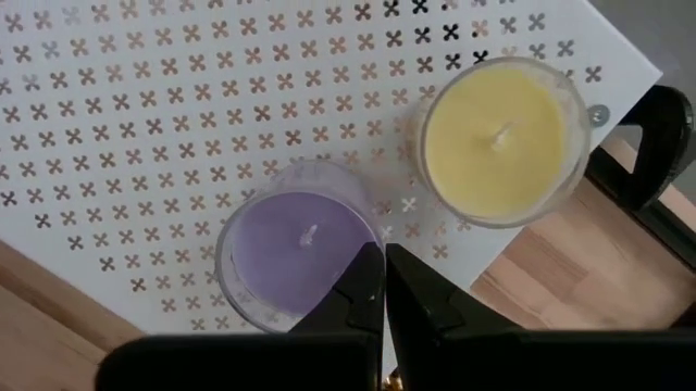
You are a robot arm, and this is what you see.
please estimate depth for the purple candle at pixel (299,244)
(Unit: cm) Just the number.
10.3
Depth order question: does the spot at (244,200) come after the yellow candle at pixel (500,141) going away from the camera? Yes or no?
yes
I want to know how far the spot at (198,226) is from the camera. (Unit: cm) Just the number.
14.9
whats closer to the camera the spot at (390,326) or the spot at (233,202)
spot at (390,326)
